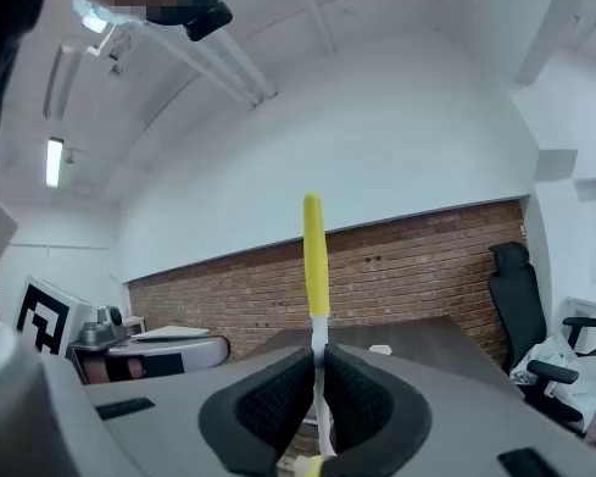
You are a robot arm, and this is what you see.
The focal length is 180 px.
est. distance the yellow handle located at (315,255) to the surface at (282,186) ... 1.3 meters
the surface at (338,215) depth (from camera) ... 1.1 meters
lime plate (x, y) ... lime plate not found
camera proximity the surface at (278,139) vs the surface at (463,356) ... the surface at (463,356)
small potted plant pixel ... small potted plant not found
